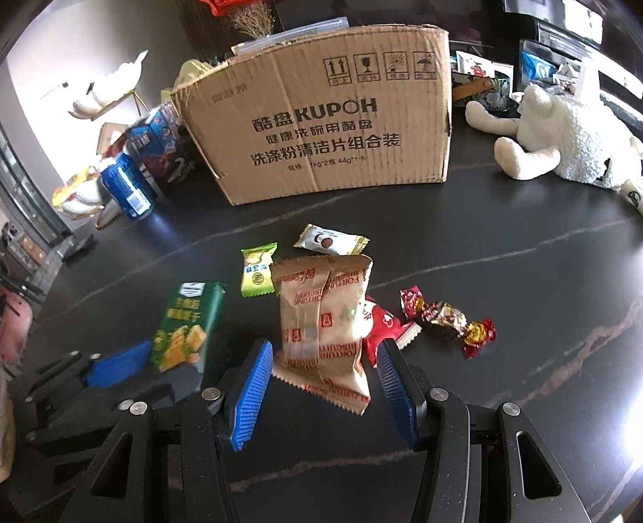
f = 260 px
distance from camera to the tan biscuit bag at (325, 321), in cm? 12.3 cm
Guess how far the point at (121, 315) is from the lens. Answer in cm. 22.4 cm
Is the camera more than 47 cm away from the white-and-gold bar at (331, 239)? No
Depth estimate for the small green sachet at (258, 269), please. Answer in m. 0.200 m
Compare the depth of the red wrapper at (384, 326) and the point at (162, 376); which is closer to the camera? The point at (162, 376)
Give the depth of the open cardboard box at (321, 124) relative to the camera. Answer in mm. 191 mm
